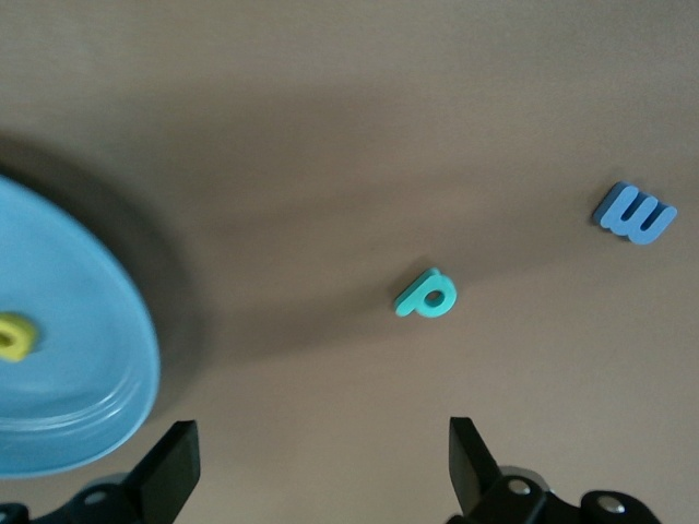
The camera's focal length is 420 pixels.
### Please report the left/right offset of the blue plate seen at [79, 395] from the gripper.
The side-to-side move that centers the gripper on the blue plate seen at [79, 395] is 15.3 centimeters to the left.

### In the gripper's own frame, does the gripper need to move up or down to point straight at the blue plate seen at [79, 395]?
In the tool frame, the vertical direction toward the blue plate seen at [79, 395] is down.

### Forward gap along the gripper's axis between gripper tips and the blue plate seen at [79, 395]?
For the fingertips to be even with the blue plate seen at [79, 395], the arm must advance 8.4 centimeters.

